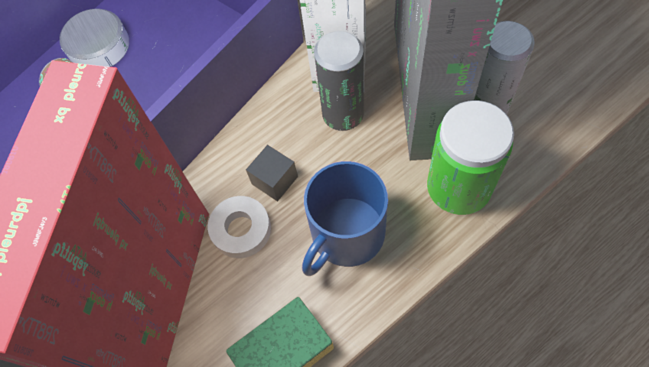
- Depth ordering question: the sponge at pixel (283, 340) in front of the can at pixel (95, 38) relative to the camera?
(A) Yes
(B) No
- A
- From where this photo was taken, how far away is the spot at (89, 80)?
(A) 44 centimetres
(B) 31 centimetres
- A
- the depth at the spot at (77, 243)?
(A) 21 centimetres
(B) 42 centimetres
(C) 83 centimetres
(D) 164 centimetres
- B
